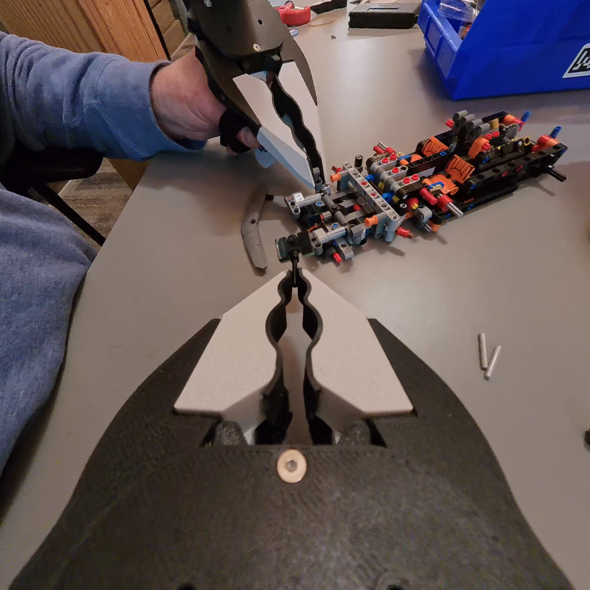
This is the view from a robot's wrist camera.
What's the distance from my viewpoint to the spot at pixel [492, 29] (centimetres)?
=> Approximately 26cm
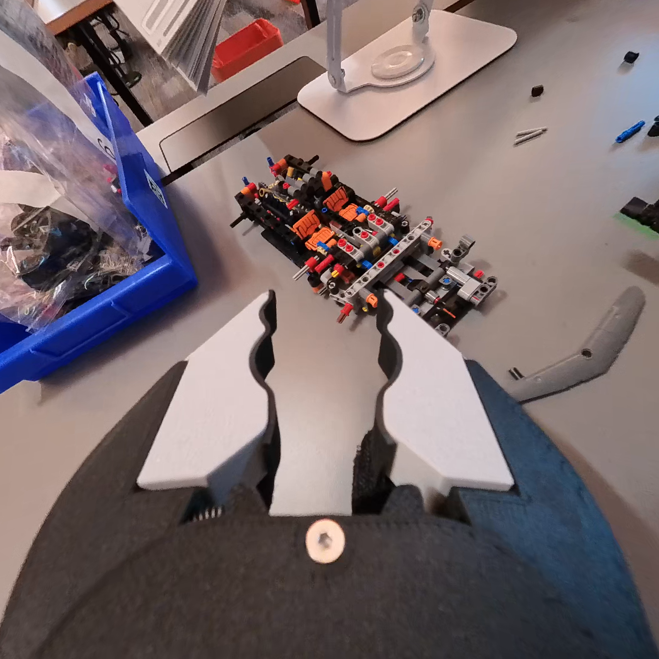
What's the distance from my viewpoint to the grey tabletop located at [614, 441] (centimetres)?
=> Approximately 17cm
